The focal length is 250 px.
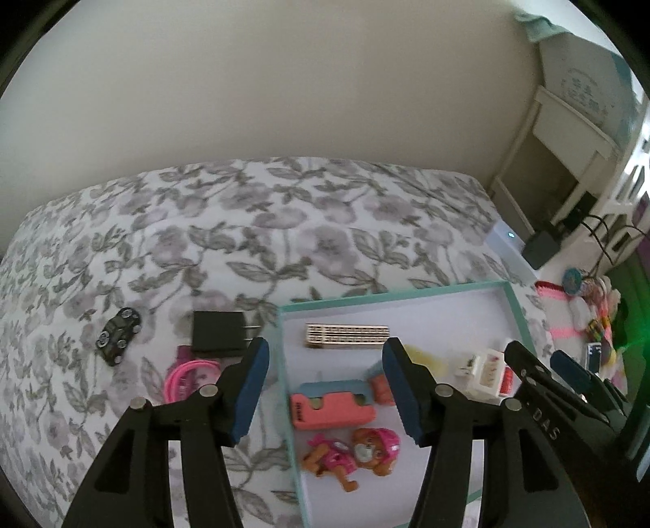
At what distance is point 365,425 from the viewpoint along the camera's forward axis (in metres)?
0.20

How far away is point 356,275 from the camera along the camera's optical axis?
0.28 metres

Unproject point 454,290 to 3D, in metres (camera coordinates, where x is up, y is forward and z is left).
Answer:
(-0.012, 0.259, -0.150)

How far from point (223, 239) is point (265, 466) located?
0.26 m

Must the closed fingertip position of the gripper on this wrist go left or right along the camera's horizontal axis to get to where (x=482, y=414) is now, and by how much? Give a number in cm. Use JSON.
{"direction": "right", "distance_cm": 5.2}

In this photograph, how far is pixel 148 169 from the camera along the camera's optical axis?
0.39 m

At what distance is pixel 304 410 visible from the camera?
0.607 ft

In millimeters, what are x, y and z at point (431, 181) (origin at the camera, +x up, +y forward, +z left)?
(180, 407, -198)

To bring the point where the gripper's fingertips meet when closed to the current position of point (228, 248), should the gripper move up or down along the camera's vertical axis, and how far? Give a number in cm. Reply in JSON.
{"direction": "up", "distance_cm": 7.2}

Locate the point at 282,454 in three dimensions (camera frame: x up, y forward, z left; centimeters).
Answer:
(-15.6, 18.1, 3.8)

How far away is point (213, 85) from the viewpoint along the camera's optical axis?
11.51 inches

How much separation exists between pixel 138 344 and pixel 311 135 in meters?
0.42

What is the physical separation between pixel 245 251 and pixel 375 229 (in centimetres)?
17.0

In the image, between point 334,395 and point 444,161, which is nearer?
point 334,395

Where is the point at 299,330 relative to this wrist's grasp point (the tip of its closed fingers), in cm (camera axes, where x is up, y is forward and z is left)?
(-1.6, 11.1, 2.4)

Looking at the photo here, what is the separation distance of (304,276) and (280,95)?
0.31 metres

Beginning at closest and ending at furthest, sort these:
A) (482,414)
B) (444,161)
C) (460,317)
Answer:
1. (482,414)
2. (460,317)
3. (444,161)

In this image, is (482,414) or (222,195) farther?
(222,195)

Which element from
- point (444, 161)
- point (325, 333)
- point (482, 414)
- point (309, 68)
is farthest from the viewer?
point (444, 161)

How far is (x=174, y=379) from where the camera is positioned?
0.18 meters

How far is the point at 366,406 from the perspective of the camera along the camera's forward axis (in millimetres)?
190

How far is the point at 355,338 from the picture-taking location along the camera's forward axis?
0.746 ft

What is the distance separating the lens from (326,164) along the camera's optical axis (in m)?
0.40

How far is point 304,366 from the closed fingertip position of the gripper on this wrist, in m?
0.11

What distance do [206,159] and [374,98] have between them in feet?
1.08

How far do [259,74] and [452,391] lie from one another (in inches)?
18.02

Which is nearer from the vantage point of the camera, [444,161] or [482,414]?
[482,414]
